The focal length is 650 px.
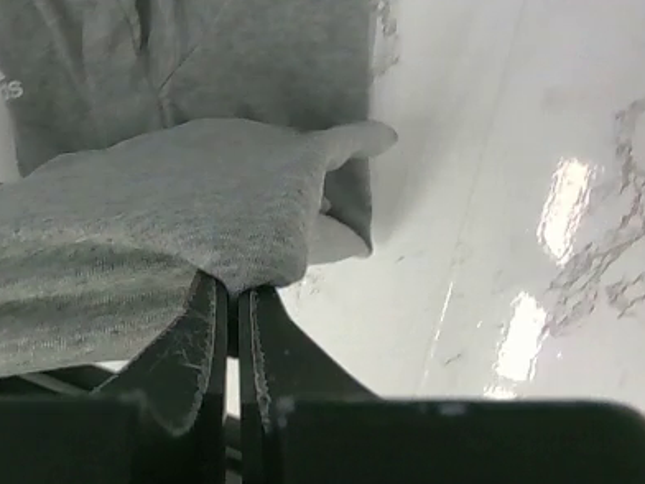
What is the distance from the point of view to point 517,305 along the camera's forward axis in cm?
35.0

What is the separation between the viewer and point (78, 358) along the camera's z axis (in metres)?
0.16

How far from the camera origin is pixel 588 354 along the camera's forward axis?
0.35 metres

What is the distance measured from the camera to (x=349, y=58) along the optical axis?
32.9 centimetres

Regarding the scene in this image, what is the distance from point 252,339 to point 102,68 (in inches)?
11.22

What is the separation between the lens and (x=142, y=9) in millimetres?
328

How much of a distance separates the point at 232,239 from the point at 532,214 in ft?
0.76

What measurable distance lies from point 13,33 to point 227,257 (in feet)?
0.95

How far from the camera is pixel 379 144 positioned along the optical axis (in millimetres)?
329

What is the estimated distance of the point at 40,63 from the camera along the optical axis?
34.9 centimetres

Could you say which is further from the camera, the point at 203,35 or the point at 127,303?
the point at 203,35

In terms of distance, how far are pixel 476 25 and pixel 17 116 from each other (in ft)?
0.88

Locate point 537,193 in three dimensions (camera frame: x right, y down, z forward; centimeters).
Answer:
(10.6, -2.5, 33.5)

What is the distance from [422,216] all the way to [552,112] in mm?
81

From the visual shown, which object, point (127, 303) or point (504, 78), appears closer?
point (127, 303)

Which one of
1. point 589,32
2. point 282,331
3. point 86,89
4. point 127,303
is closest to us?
point 282,331

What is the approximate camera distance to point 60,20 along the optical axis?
1.113 ft

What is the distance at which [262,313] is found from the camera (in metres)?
0.11

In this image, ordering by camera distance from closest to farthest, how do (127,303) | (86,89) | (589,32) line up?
1. (127,303)
2. (589,32)
3. (86,89)

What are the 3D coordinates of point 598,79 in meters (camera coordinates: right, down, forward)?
(0.130, -0.077, 0.316)

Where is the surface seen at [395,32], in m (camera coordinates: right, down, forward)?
(0.037, -0.107, 0.328)

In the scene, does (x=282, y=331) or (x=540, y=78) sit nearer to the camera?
(x=282, y=331)

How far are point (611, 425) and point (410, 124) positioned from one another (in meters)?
0.31
